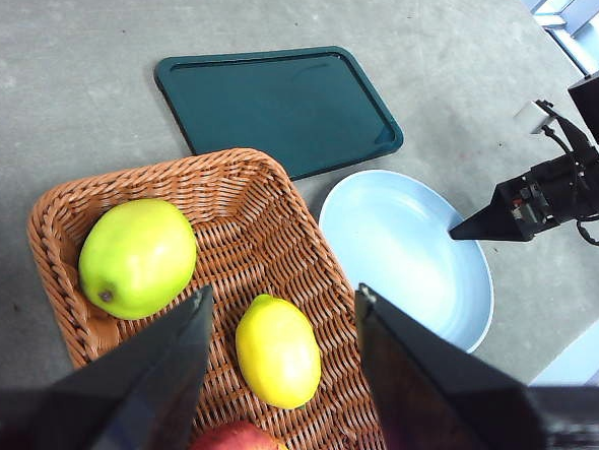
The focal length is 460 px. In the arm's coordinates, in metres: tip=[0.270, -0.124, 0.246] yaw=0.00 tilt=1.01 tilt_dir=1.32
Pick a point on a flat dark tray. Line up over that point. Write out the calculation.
Flat dark tray: pixel (277, 104)
Spot straight below the gripper: (157, 432)
Gap right in the picture ≈ 0.079 m
Gap up in the picture ≈ 0.335 m
Picture right, in the arm's axes = (cos(yaw), sin(yaw)) = (cos(0.00), sin(0.00)) = (1.000, 0.000)
Picture up, in the arm's axes = (-sin(yaw), cos(yaw)) = (0.000, 1.000)
Move = gap right × picture right + gap up × picture up = 0.079 × (1.000, 0.000) + 0.335 × (0.000, 1.000) = (0.079, 0.335) m
Goal = tip + move = (0.270, -0.124) + (0.079, 0.335) = (0.349, 0.211) m
Distance to move = √(0.079² + 0.335²) = 0.344 m
Lined up before moving (within 0.02 m)? 0.344 ≥ 0.02, so no
